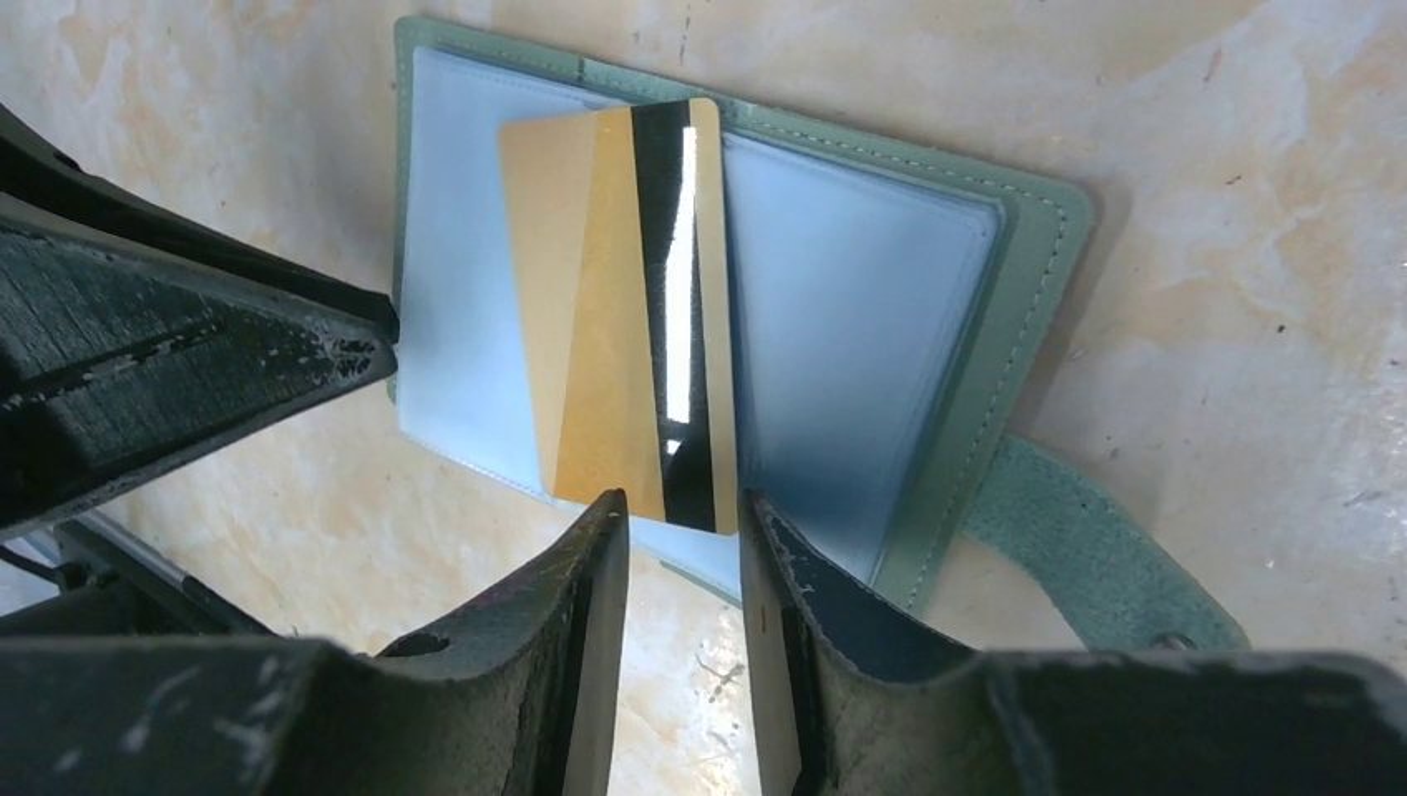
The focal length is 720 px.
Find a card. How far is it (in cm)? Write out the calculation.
Location: (613, 173)
Edges: (608, 109), (629, 503)
Size in the image = sqrt((629 - 608)^2 + (503 - 109)^2) = 395 px
True size: about 8.2 cm
Depth = focal length * true size / size in the image = 720 * 8.2 / 395 = 14.9 cm
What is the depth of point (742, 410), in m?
0.143
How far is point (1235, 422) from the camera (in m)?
0.106
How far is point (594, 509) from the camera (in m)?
0.127
